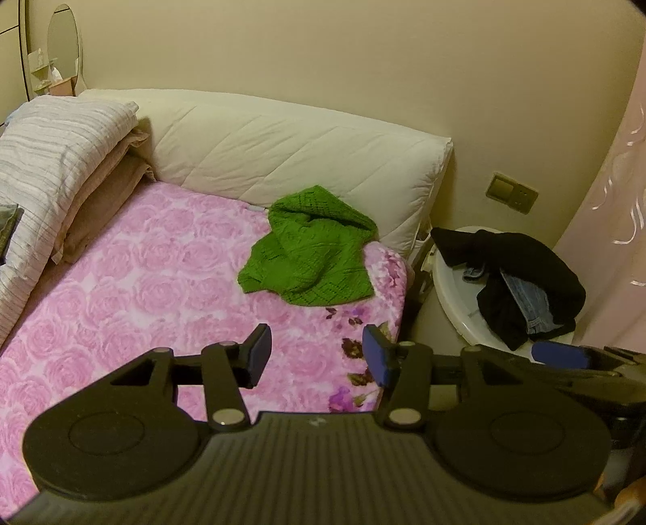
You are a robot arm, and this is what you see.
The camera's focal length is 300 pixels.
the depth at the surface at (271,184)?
approximately 76.2 cm
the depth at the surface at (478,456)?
approximately 4.3 cm
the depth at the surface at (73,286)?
approximately 58.9 cm
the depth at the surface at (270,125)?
approximately 72.0 cm
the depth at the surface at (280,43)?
approximately 69.0 cm
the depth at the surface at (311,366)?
approximately 53.0 cm
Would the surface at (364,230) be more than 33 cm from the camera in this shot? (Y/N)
Y
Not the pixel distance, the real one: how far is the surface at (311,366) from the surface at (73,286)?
approximately 63.1 cm
